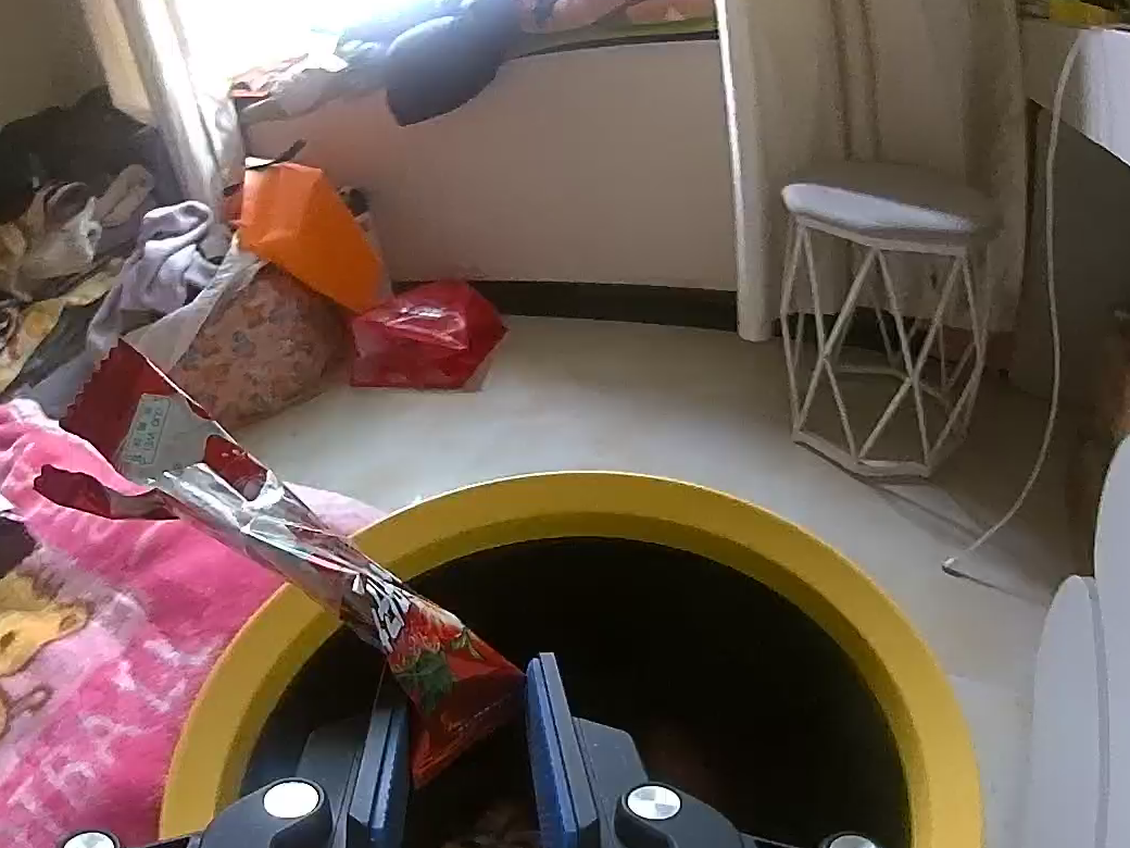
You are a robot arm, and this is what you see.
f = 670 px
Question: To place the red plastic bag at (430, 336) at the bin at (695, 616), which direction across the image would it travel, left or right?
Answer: Right

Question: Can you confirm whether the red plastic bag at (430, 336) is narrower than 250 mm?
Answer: No

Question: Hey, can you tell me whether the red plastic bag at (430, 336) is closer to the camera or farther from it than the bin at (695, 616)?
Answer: Farther

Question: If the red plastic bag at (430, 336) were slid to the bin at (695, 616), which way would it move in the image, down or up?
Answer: Down

